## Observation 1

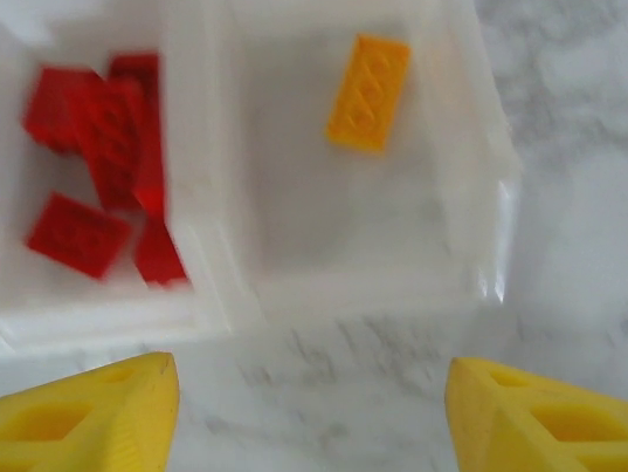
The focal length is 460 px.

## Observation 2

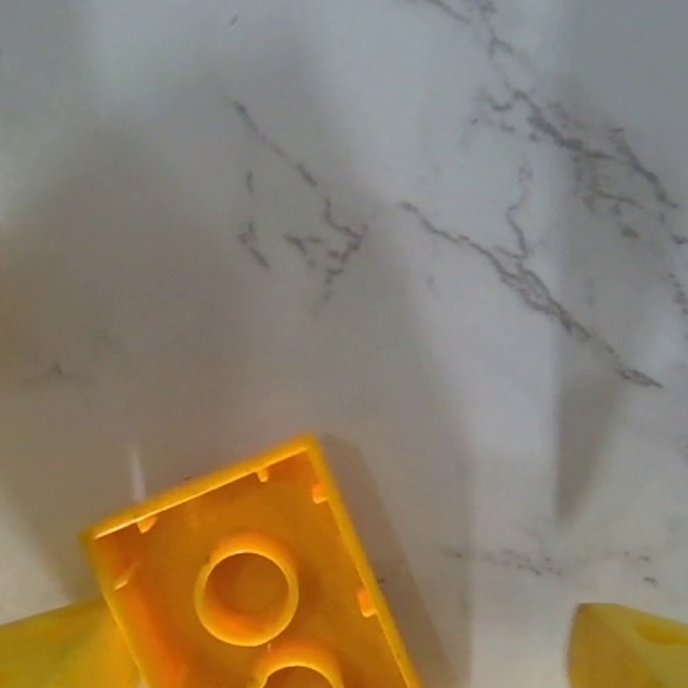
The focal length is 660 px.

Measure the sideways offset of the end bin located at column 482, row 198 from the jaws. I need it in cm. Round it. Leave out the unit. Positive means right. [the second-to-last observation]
7
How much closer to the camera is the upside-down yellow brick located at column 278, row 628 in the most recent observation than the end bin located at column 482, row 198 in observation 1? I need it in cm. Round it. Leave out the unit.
9
